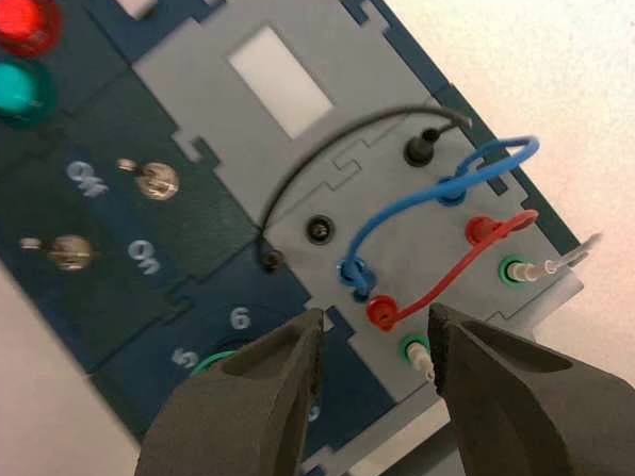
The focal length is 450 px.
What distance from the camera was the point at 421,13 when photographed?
0.954 feet

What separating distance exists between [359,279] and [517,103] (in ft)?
0.560

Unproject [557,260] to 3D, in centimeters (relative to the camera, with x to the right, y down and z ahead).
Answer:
(10.8, 1.0, 19.6)

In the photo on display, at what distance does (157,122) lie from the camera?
0.723 ft

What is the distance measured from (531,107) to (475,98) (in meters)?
0.036

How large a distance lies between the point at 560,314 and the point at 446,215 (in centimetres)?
13.7

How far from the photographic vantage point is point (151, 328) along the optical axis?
0.220 meters

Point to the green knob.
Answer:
(215,360)

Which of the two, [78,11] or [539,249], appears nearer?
[539,249]

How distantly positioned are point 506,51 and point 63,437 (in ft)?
1.289

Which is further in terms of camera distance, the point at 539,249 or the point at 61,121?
the point at 61,121

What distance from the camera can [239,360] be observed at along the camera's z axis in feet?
0.309

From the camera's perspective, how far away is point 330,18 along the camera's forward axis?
211 mm

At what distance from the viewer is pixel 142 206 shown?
0.221 m

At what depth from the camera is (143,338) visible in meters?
0.220

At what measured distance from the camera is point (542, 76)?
11.10 inches

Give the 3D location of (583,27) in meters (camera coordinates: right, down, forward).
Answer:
(0.171, -0.136, 0.279)

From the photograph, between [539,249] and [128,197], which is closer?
[539,249]
